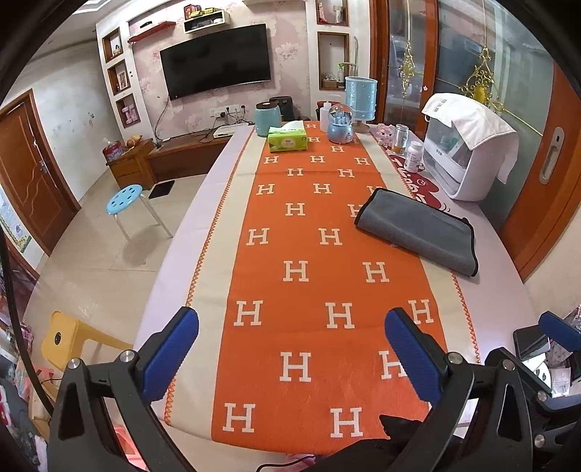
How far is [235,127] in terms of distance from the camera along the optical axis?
6.369ft

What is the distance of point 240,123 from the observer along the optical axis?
2.037 meters

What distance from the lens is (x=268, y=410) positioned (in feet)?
0.816

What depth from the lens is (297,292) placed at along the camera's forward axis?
0.377m

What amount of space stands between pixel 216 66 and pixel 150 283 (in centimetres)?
203.0

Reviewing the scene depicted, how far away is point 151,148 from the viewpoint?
2011mm

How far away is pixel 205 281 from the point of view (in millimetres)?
401

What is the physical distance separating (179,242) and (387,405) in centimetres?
51.8

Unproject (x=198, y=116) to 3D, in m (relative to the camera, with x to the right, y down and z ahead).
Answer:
(-0.990, -1.421, 2.000)

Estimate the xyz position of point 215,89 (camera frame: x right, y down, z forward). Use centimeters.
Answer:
(-75.5, -161.0, 179.0)

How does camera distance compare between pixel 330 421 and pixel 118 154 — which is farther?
pixel 118 154

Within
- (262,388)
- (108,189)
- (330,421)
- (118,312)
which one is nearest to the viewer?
(330,421)

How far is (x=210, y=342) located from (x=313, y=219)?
1.088 feet

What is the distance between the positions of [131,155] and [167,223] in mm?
1000

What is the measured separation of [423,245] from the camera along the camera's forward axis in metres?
0.401

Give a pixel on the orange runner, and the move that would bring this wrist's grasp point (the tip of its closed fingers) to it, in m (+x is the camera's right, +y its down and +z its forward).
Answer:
(309, 254), offset (0.039, -0.018, 0.300)

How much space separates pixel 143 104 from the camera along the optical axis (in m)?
1.731

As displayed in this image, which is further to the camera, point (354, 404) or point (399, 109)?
point (399, 109)

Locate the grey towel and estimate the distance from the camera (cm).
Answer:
[418,232], 42.8 cm
